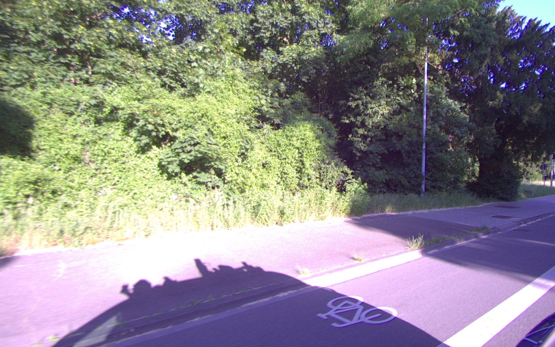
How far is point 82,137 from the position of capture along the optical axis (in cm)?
960

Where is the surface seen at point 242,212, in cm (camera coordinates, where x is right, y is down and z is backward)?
(-88, 94, -814)

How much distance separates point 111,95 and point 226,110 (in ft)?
10.9

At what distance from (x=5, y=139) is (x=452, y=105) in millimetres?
18068

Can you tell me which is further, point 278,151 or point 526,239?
point 278,151

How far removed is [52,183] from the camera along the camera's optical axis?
25.0ft

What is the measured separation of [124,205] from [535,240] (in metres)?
10.1

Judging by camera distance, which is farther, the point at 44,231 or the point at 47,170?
the point at 47,170

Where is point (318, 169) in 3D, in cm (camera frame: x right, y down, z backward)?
(165, -15, -1312)

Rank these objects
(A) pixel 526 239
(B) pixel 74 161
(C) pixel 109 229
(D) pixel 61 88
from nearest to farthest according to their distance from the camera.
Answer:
(C) pixel 109 229 < (A) pixel 526 239 < (B) pixel 74 161 < (D) pixel 61 88

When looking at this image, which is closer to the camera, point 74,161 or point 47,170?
point 47,170

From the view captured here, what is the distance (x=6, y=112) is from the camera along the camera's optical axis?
837cm

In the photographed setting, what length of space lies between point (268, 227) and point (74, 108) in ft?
23.4

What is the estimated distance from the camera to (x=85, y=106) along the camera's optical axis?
34.9 feet

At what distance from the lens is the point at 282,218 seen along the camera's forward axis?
28.6 ft

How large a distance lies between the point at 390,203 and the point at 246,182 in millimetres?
5799

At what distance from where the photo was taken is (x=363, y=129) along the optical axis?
1471 cm

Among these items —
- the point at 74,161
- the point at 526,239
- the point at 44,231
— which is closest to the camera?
the point at 44,231

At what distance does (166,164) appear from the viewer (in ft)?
31.2

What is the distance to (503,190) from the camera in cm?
1980

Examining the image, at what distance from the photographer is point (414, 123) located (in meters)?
16.1

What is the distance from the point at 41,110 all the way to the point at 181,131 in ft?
13.2

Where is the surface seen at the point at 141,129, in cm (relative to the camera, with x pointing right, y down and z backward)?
(-391, -122, -926)
